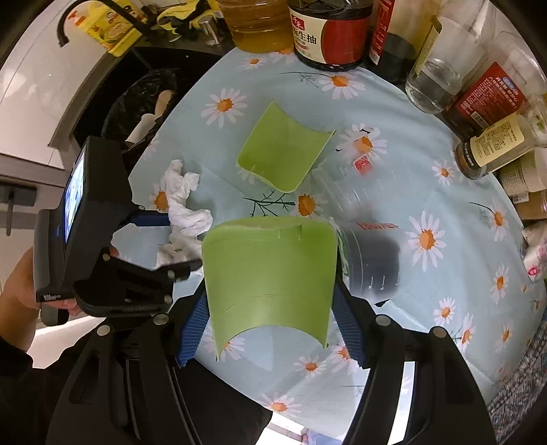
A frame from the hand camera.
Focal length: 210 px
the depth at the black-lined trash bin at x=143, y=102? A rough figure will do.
17 inches
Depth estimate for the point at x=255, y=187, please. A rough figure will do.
9 inches
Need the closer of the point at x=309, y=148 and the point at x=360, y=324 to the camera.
The point at x=360, y=324
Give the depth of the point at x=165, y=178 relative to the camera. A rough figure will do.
9 inches
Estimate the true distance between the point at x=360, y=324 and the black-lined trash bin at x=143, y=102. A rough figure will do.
25 inches
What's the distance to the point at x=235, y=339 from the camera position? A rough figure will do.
9 inches
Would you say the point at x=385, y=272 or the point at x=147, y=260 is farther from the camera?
The point at x=147, y=260
